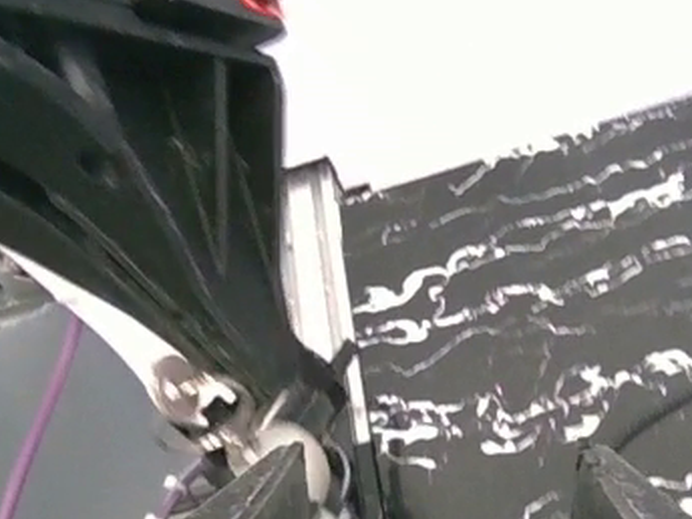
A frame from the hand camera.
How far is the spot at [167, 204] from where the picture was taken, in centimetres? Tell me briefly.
About 17.9 centimetres.
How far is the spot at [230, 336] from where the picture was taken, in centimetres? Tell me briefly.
About 19.6 centimetres.
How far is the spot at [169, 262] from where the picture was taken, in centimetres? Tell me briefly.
About 18.1 centimetres.
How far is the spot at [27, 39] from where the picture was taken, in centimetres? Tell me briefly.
About 15.1 centimetres.
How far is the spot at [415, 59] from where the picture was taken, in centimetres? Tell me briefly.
About 72.2 centimetres.
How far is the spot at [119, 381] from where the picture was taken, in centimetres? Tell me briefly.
About 69.8 centimetres.
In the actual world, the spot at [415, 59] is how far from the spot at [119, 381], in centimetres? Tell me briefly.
They're about 34.6 centimetres apart.
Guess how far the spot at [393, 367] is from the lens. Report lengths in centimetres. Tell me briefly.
I'd estimate 62.2 centimetres.
